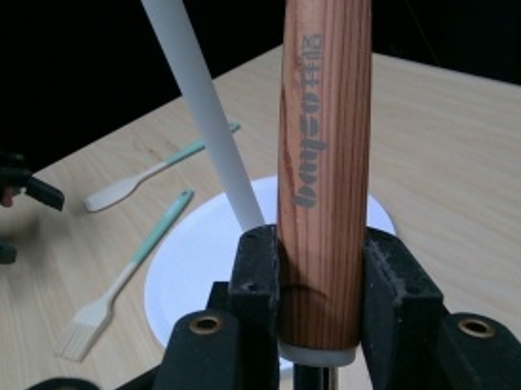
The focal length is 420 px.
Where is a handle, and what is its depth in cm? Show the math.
Location: (324, 141)
Edge pixels: (278, 181), (365, 184)
Apparent span = √((365 − 278)² + (184 − 181)²) = 87 px
Actual span ≈ 1.8 cm
Distance from the camera = focal length × actual span ÷ apparent span = 420 × 1.8 ÷ 87 = 8.7 cm
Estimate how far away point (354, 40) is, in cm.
8.4
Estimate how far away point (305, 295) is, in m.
0.085
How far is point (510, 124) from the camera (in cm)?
40.0
